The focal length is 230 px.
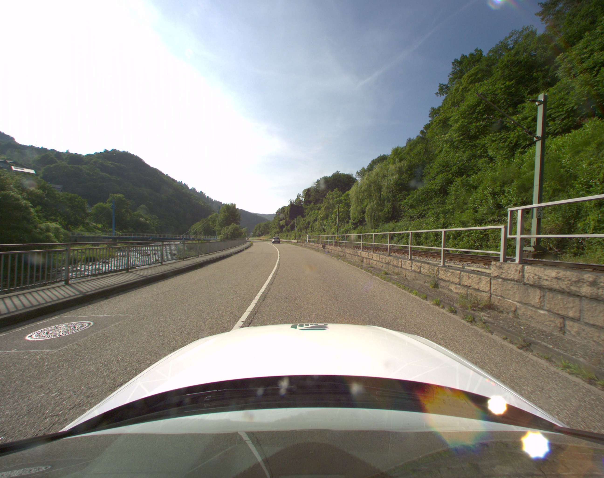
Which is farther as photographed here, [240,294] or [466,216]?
[466,216]

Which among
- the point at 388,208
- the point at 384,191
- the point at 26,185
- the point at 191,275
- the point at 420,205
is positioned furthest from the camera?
the point at 26,185

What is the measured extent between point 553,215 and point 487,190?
801 cm

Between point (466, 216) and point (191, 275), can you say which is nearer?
point (191, 275)

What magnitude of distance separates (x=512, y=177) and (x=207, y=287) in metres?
21.7

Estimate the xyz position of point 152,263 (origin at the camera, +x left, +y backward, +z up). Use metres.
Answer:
(7.35, -10.82, -1.24)

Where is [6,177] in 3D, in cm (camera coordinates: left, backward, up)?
(4893, -3691, 969)

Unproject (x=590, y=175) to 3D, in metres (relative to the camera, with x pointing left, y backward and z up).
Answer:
(-14.46, -11.51, 3.13)

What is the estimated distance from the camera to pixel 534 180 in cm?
1455

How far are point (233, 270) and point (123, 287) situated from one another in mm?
4809

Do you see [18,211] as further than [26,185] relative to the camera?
No

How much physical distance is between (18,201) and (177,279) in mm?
44445

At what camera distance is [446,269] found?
5865mm

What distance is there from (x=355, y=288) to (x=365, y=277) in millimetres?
1978

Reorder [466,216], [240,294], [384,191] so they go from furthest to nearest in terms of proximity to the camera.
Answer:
[384,191] > [466,216] > [240,294]

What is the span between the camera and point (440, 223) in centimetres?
1788

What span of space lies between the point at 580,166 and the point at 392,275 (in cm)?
1350

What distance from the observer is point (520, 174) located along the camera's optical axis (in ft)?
54.6

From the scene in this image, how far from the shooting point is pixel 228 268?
12.0 m

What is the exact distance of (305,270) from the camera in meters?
10.8

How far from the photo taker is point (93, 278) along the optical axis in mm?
7648

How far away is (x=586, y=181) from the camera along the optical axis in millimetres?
11642

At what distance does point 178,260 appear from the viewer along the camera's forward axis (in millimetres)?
13666
